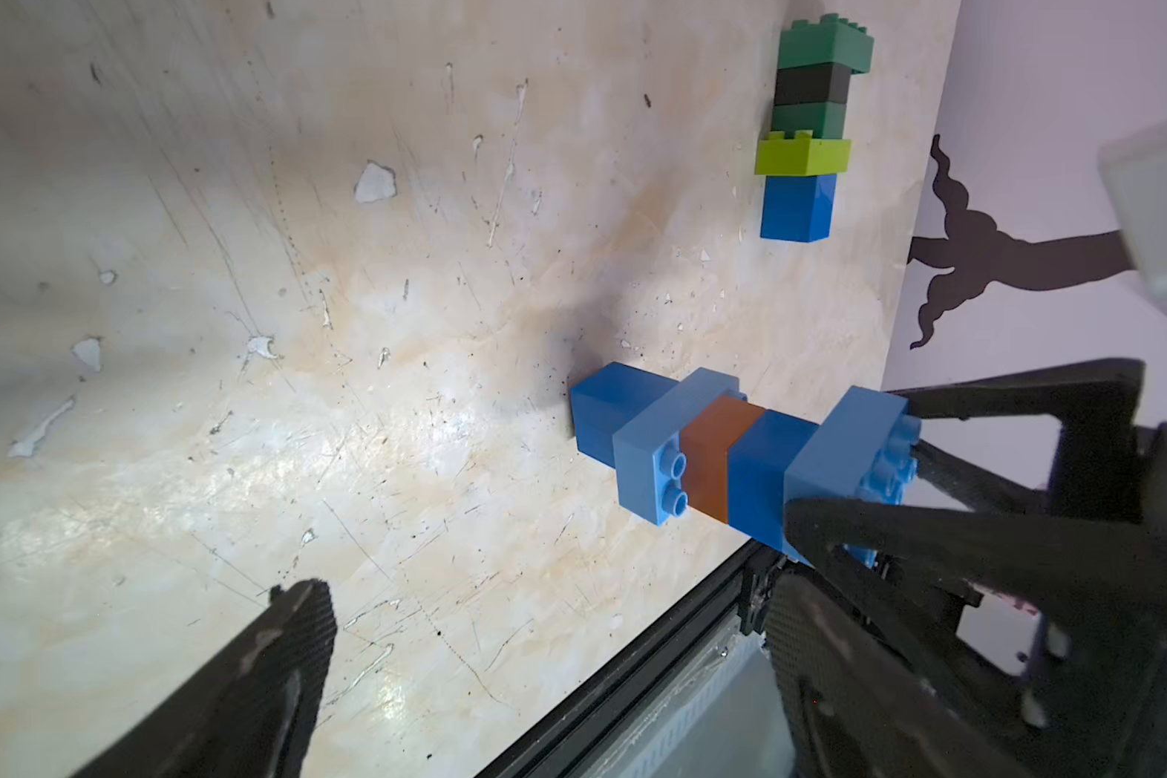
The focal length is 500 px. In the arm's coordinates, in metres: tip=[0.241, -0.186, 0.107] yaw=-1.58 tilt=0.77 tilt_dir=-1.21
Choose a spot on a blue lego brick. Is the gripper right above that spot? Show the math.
Blue lego brick: at (650, 462)
Where the gripper would land: (352, 444)
Error right in the image: about 0.084 m
Error up in the image: about -0.012 m
Image right, in the arm's axes = (cos(yaw), sin(yaw)) = (cos(-1.58), sin(-1.58)) = (-0.009, -1.000)
Image up, in the arm's axes = (-sin(yaw), cos(yaw)) = (1.000, -0.009)
Move = error right * image right + error up * image up = 0.084 * (-0.009, -1.000) + (-0.012) * (1.000, -0.009) = (-0.013, -0.084) m
Goal = tip + move = (0.241, -0.186) + (-0.013, -0.084) = (0.228, -0.270) m
Distance to move = sqrt((-0.013)^2 + (-0.084)^2) = 0.085 m
Lined up (within 0.02 m)? 0.085 >= 0.02, so no
